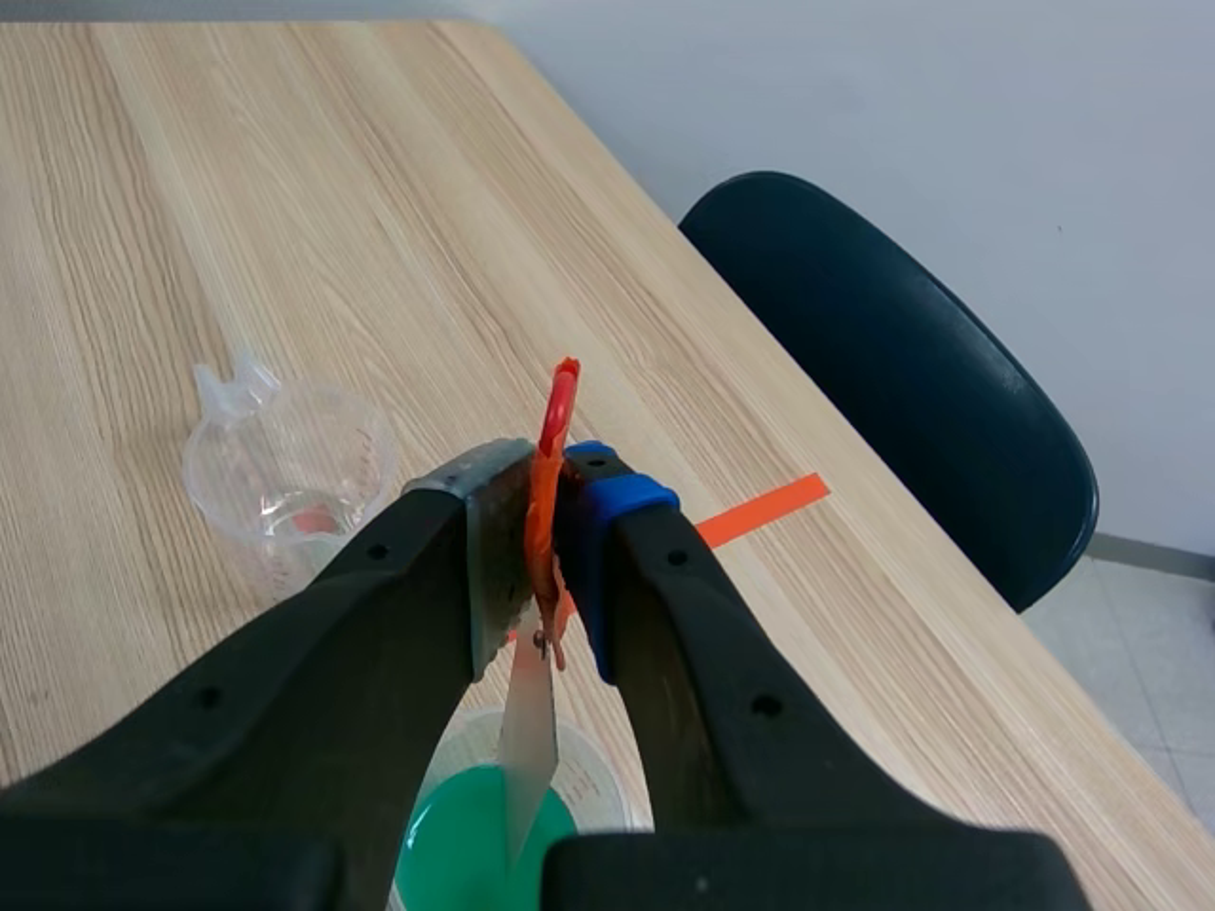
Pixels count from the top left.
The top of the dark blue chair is 0.071 m above the table.
